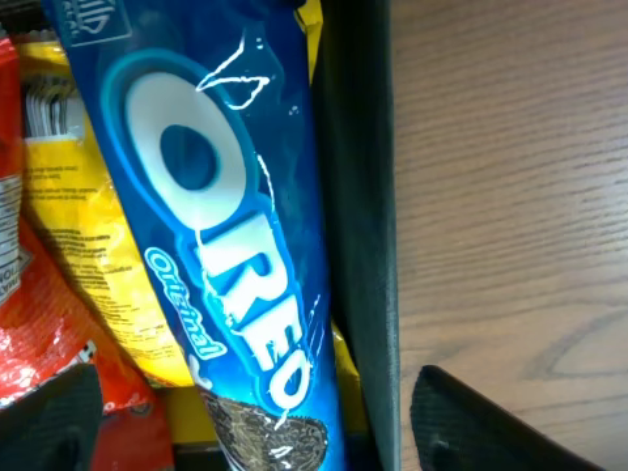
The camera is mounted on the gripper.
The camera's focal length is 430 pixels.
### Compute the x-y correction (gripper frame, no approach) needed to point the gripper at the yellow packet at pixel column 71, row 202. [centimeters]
It's 5.1 centimeters left and 2.8 centimeters up.

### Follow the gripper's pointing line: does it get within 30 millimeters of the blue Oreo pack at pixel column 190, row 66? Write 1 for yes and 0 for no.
0

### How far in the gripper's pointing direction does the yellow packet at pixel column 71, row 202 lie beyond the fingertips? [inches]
About 1.7 inches, forward only.

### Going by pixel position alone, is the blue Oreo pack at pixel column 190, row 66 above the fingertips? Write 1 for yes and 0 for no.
1.

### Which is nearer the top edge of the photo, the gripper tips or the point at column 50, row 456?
The gripper tips are closer to the top edge than the point at column 50, row 456.

